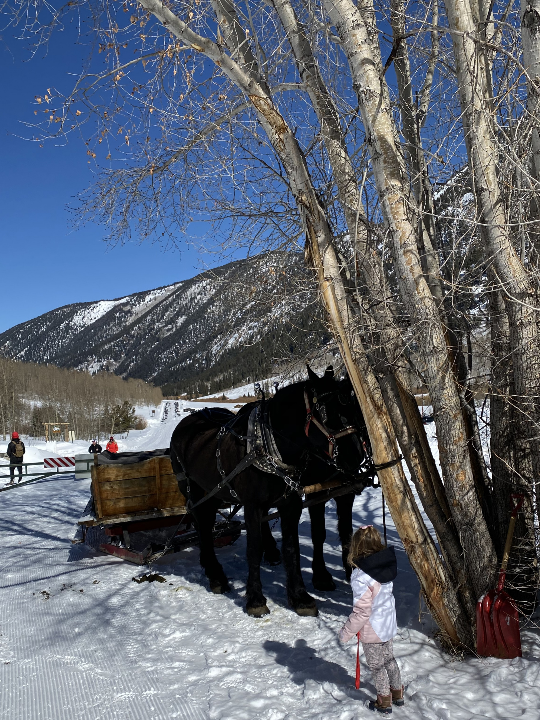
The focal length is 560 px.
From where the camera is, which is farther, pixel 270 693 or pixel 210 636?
pixel 210 636

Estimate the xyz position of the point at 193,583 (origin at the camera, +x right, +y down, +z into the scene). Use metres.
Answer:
(-0.82, 2.40, 5.90)

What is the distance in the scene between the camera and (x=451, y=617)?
3932mm

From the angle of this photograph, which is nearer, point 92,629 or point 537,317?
point 537,317

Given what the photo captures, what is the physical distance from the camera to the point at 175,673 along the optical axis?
12.7 ft

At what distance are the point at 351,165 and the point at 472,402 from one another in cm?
214

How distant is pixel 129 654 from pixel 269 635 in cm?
110

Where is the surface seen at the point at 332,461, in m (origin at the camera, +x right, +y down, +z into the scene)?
(0.51, 0.83, 4.55)

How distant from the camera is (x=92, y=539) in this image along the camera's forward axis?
765cm

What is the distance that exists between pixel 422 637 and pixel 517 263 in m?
2.87

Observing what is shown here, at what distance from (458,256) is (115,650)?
4.26m

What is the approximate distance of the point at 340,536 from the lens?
5717 millimetres

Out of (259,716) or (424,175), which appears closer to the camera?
(259,716)

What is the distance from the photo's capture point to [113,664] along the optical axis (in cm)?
405

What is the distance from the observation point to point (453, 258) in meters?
4.64

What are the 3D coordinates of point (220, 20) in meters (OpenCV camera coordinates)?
(-0.40, -2.77, 4.79)

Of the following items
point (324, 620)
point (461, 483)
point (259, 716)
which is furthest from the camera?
point (324, 620)

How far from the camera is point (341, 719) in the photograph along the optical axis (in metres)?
3.16

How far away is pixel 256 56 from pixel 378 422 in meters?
3.29

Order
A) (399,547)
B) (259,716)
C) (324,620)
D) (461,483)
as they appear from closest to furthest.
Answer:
(259,716) → (461,483) → (324,620) → (399,547)

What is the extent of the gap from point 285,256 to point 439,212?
160cm

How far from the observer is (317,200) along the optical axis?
15.0 feet

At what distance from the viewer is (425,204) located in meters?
5.04
